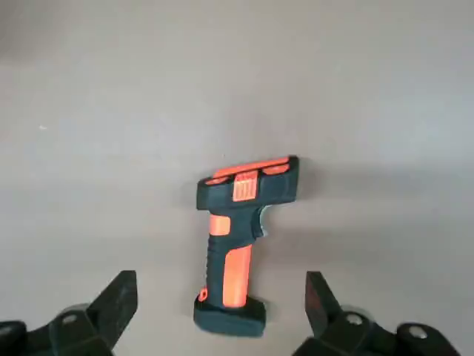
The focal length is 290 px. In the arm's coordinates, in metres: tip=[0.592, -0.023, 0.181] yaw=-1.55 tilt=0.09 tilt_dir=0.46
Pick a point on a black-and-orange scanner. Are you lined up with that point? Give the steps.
Black-and-orange scanner: at (235, 194)
Where the gripper would land: (236, 227)
Offset right in the image ≈ 0.000 m
Offset up in the image ≈ 0.034 m
Image right, in the arm's axes = (cos(yaw), sin(yaw)) = (cos(-1.55), sin(-1.55)) = (0.021, -1.000)
Image up, in the arm's axes = (-sin(yaw), cos(yaw)) = (1.000, 0.021)
Move = offset right × image right + offset up × image up = 0.000 × (0.021, -1.000) + 0.034 × (1.000, 0.021) = (0.034, 0.001) m
Target = tip + move = (0.592, -0.023) + (0.034, 0.001) = (0.626, -0.022) m
Distance to move = √(0.034² + 0.001²) = 0.034 m
Lined up (within 0.02 m)? 0.034 ≥ 0.02, so no
